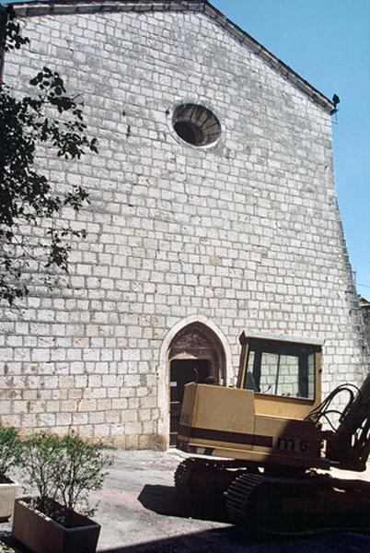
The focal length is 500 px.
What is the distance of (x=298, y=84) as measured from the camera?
12289 mm

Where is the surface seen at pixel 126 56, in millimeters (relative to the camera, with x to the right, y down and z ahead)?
(-1143, -4293, 9781)

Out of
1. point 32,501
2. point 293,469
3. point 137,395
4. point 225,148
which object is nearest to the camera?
point 32,501

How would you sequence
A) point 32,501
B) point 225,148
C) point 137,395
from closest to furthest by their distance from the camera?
point 32,501, point 137,395, point 225,148

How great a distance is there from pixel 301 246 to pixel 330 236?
39.6 inches

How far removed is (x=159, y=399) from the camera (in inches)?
351

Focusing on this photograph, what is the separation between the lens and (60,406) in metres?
7.98

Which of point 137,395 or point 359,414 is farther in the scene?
point 137,395

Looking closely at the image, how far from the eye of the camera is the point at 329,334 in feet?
36.7

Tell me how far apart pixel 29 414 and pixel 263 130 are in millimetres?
7770

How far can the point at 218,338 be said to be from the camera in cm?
973

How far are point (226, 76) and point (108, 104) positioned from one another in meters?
3.21

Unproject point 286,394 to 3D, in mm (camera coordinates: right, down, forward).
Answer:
(1150, 1338, 5656)

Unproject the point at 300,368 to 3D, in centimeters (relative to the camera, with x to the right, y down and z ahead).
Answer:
(135, 107, 583)

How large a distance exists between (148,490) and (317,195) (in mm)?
8056

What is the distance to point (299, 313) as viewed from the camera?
1087 centimetres

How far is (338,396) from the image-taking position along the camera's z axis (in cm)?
1120

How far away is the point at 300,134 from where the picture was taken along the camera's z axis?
12016 mm

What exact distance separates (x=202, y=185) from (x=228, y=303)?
2.44m

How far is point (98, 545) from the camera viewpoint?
4.44 meters

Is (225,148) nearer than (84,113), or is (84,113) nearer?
(84,113)

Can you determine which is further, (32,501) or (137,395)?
(137,395)

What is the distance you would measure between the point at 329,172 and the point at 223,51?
12.5 ft
